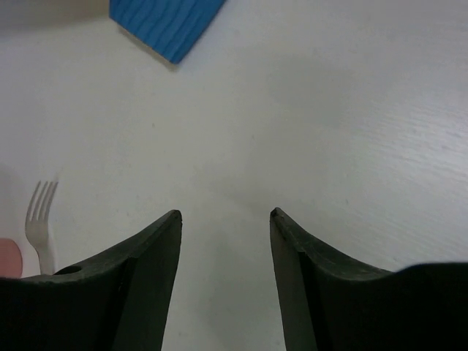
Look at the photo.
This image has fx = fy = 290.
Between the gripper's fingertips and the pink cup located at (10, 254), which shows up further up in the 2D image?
The gripper's fingertips are further up in the 2D image.
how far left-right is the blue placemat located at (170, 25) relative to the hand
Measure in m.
0.047 meters to the left, more or less.
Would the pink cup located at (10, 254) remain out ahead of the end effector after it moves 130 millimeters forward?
no
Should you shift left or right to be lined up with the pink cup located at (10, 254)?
I'm going with left.
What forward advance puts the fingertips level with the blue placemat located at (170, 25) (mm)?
About 165 millimeters along the axis.
